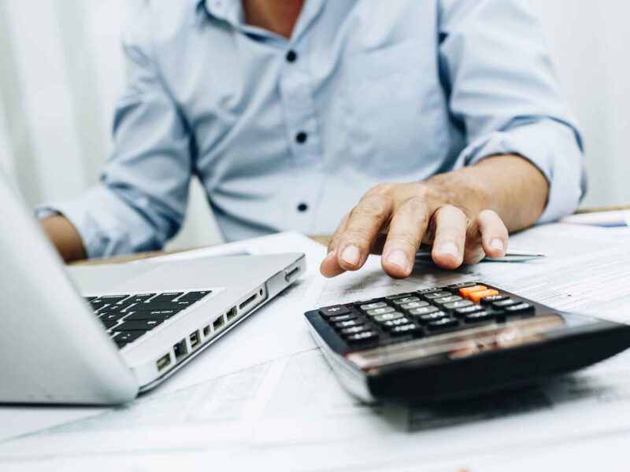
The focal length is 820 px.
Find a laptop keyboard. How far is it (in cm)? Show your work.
Pixel: (139, 311)
Opposite edges: (98, 320), (210, 292)
Apparent size = √((210 − 98)² + (320 − 292)²) = 115 px
Actual size ≈ 8.1 cm
Depth = focal length × actual size / apparent size = 820 × 8.1 / 115 = 57.8 cm
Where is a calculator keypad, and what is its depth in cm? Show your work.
Pixel: (423, 314)
Opposite edges: (331, 325), (533, 304)
Apparent size = √((533 − 331)² + (325 − 304)²) = 203 px
Actual size ≈ 12.4 cm
Depth = focal length × actual size / apparent size = 820 × 12.4 / 203 = 50.1 cm
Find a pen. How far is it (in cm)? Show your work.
Pixel: (507, 257)
Opposite edges: (416, 256), (545, 256)
Apparent size = 545 − 416 = 129 px
Actual size ≈ 10.8 cm
Depth = focal length × actual size / apparent size = 820 × 10.8 / 129 = 68.7 cm
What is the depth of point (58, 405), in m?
0.496
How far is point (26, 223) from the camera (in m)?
0.445
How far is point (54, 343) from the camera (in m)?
0.462
